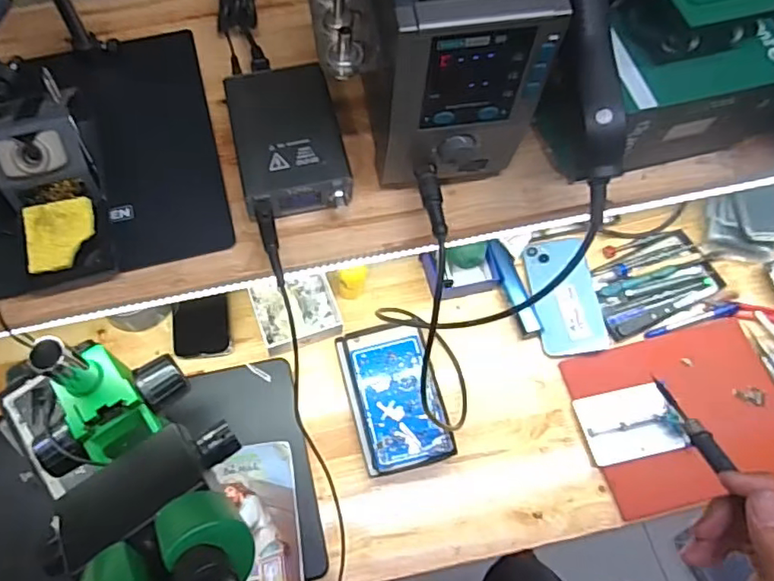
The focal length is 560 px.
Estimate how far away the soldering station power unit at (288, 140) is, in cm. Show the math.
Edge pixels: (276, 70), (302, 213)
True span ≈ 12.5 cm
Span in pixels = sqrt((302 - 276)^2 + (213 - 70)^2) = 145 px
Depth = focal length * true span / span in pixels = 560 * 12.5 / 145 = 48.3 cm
